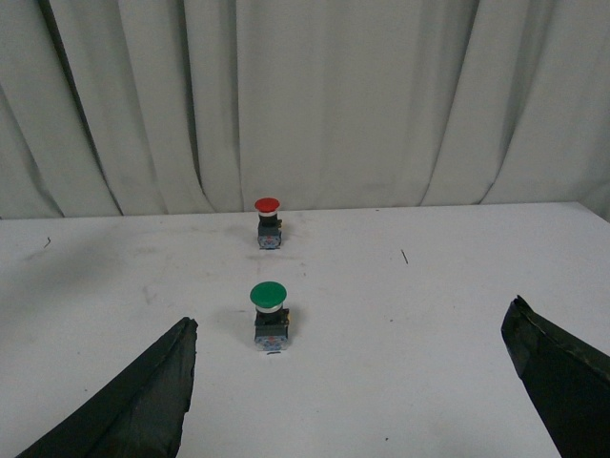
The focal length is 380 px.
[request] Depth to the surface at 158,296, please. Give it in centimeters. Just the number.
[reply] 51.6
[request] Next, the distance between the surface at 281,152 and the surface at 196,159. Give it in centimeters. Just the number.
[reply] 14.6
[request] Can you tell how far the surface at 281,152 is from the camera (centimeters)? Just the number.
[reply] 63.7
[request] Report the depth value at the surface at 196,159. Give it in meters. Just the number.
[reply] 0.646
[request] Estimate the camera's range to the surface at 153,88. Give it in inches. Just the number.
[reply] 22.0
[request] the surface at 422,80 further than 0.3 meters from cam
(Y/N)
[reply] Y
